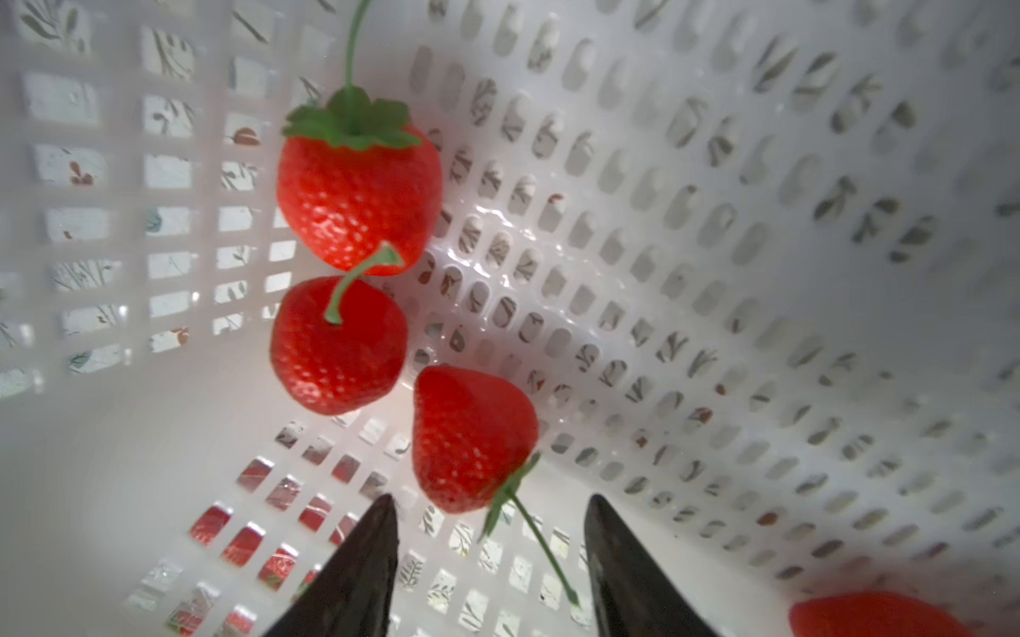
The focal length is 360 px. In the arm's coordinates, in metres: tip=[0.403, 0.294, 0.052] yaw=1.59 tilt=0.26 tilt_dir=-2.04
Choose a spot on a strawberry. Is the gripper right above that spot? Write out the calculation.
Strawberry: at (862, 613)
Spot straight below the gripper: (500, 503)
Offset right in the picture ≈ 0.116 m
Offset up in the picture ≈ -0.045 m
Picture right, in the arm's axes = (cos(yaw), sin(yaw)) = (cos(1.59), sin(1.59)) = (-0.019, 1.000)
Picture up, in the arm's axes = (-sin(yaw), cos(yaw)) = (-1.000, -0.019)
Move = offset right × picture right + offset up × picture up = 0.116 × (-0.019, 1.000) + (-0.045) × (-1.000, -0.019) = (0.043, 0.117) m
Target = tip + move = (0.403, 0.294) + (0.043, 0.117) = (0.446, 0.411) m
Distance to move = √(0.043² + 0.117²) = 0.125 m
Lined up (within 0.02 m)? 0.125 ≥ 0.02, so no
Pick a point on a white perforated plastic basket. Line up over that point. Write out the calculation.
White perforated plastic basket: at (724, 255)
Spot straight below the gripper: (500, 503)
Offset right in the picture ≈ 0.054 m
Offset up in the picture ≈ 0.062 m
Picture right, in the arm's axes = (cos(yaw), sin(yaw)) = (cos(1.59), sin(1.59)) = (-0.019, 1.000)
Picture up, in the arm's axes = (-sin(yaw), cos(yaw)) = (-1.000, -0.019)
Move = offset right × picture right + offset up × picture up = 0.054 × (-0.019, 1.000) + 0.062 × (-1.000, -0.019) = (-0.063, 0.053) m
Target = tip + move = (0.403, 0.294) + (-0.063, 0.053) = (0.340, 0.347) m
Distance to move = √((-0.063)² + 0.053²) = 0.082 m
Lined up before the move (within 0.02 m)? 0.082 ≥ 0.02, so no
